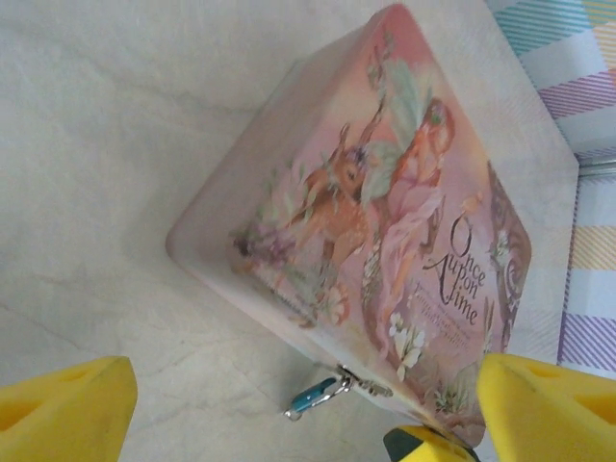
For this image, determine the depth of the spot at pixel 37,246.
Roughly 170 mm
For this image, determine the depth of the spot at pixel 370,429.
Roughly 316 mm
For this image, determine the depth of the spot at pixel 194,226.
Roughly 185 mm
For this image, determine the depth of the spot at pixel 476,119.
Roughly 444 mm
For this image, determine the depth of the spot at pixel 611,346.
Roughly 636 mm
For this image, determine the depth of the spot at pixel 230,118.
Roughly 234 mm
